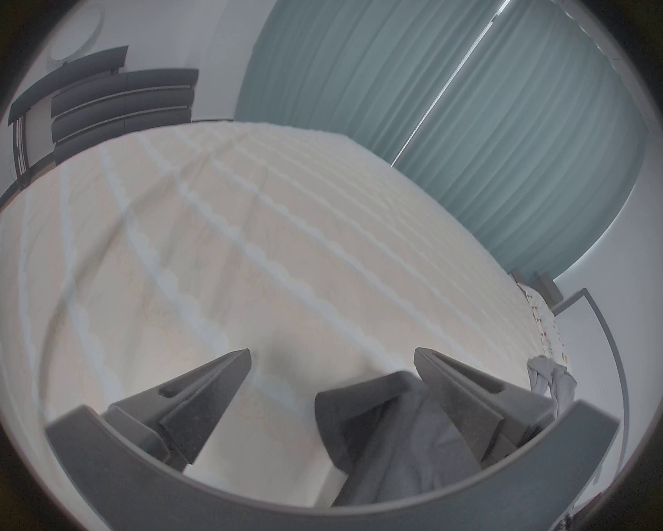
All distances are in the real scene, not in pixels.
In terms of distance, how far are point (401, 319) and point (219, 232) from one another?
0.209 meters

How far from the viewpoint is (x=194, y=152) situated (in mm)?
211

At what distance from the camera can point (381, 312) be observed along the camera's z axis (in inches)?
7.08

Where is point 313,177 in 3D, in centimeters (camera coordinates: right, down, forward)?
(-3.2, -16.2, 31.2)

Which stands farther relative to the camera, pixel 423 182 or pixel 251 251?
pixel 423 182

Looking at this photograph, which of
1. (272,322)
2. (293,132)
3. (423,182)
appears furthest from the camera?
(423,182)

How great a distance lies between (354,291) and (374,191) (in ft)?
1.082

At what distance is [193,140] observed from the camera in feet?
0.766

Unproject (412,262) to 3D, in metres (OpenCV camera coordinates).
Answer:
(0.133, -0.004, 0.277)

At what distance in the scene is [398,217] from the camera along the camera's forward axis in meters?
0.377

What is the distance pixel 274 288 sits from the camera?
0.144m

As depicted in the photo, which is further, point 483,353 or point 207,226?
point 483,353

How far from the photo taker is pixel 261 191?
0.719ft

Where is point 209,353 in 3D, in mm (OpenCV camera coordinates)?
(-78, 56, 93)

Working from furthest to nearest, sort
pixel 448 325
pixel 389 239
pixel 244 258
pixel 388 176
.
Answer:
pixel 388 176 → pixel 389 239 → pixel 448 325 → pixel 244 258

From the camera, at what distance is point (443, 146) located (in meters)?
0.877

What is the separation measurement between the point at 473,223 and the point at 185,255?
57.92 inches

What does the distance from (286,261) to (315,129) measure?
1.433 metres

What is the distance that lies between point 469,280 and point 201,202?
1.763 feet

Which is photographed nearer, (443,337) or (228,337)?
(228,337)

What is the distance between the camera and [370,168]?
0.576 meters

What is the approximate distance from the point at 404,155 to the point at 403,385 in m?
1.288

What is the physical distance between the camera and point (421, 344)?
176mm
